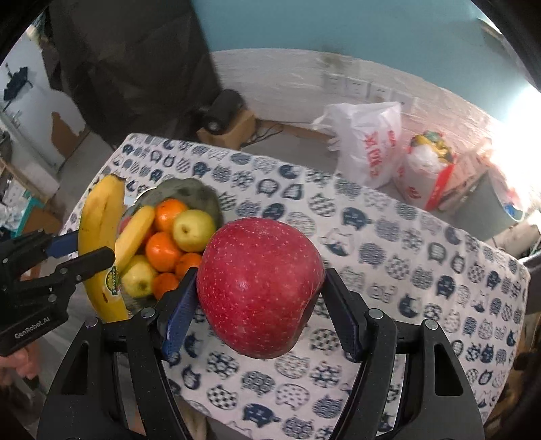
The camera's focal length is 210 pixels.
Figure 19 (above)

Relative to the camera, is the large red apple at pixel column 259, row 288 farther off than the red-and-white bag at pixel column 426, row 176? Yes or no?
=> no
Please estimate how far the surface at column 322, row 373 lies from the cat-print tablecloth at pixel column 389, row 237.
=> 213 millimeters
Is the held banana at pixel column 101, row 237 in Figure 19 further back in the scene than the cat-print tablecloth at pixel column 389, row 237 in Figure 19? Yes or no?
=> no
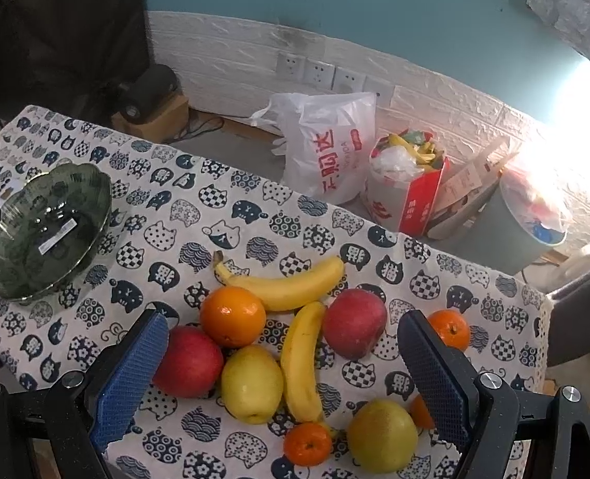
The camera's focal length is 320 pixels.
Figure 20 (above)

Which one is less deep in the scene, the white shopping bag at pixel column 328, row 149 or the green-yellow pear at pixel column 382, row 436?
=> the green-yellow pear
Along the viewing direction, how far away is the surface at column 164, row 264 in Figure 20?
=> 365 millimeters
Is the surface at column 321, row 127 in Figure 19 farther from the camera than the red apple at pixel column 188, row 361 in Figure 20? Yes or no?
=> yes
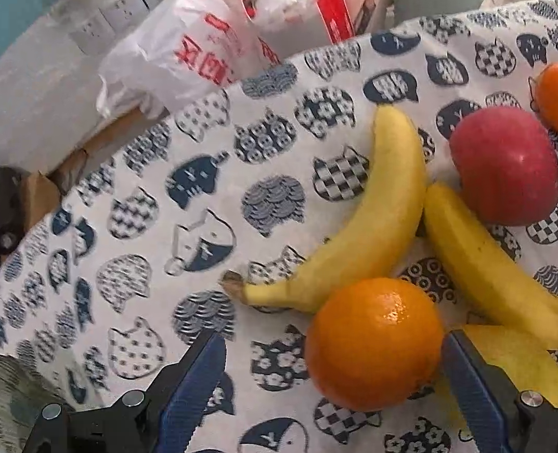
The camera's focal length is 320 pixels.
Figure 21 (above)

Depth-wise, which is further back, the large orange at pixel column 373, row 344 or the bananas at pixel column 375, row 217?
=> the bananas
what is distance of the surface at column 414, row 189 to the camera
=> 165 millimeters
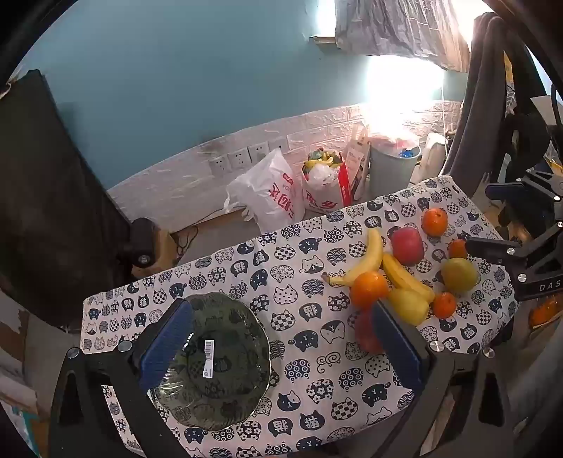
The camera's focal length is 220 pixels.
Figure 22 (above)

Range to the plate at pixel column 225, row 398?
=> 286 millimeters
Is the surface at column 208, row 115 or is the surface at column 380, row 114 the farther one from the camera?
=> the surface at column 380, row 114
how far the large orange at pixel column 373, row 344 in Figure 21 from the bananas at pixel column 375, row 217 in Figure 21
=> 70 millimeters
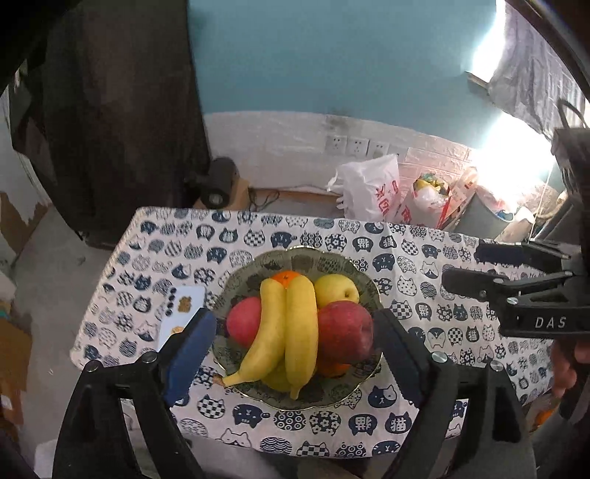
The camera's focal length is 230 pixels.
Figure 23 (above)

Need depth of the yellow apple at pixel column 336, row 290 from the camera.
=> 288 millimeters
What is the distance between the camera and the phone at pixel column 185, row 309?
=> 339 millimeters
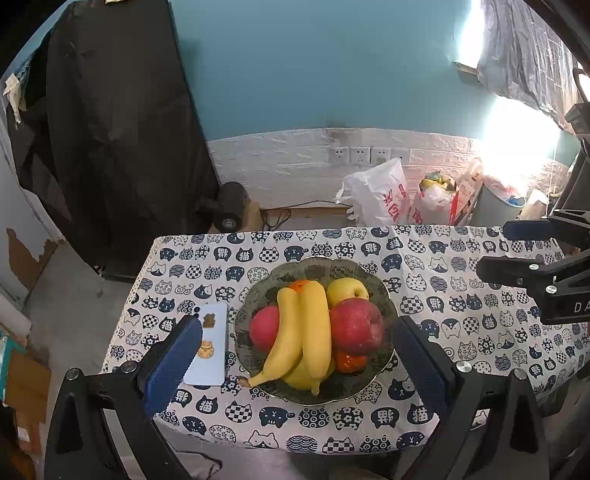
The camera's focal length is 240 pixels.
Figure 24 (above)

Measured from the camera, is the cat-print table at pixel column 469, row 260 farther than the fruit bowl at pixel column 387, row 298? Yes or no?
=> yes
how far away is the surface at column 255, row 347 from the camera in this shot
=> 334 millimeters
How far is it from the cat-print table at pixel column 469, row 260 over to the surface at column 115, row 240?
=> 1023 millimeters
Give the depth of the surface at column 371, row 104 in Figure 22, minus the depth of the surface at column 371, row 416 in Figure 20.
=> 515 millimeters
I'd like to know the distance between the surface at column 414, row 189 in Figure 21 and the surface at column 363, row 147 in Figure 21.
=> 54 millimeters
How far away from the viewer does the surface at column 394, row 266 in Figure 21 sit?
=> 166 millimeters
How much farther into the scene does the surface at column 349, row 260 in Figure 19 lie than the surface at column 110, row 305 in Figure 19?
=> 131 millimeters
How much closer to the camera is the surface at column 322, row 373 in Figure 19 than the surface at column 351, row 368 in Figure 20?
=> 134 millimeters
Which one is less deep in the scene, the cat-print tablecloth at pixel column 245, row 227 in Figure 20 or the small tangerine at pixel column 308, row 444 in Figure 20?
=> the small tangerine
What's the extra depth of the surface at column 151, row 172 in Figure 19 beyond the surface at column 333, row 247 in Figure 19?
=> 164 millimeters
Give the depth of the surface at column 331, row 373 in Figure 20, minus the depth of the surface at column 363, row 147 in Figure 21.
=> 133 millimeters
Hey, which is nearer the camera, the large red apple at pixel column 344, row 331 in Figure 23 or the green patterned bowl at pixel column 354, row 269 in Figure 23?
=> the large red apple
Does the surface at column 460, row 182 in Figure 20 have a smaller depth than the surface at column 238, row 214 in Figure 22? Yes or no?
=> yes
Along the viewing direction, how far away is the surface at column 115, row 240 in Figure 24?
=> 636 millimeters
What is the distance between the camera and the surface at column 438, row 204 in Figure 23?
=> 680 millimeters
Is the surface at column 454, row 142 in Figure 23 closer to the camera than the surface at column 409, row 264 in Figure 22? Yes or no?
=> no
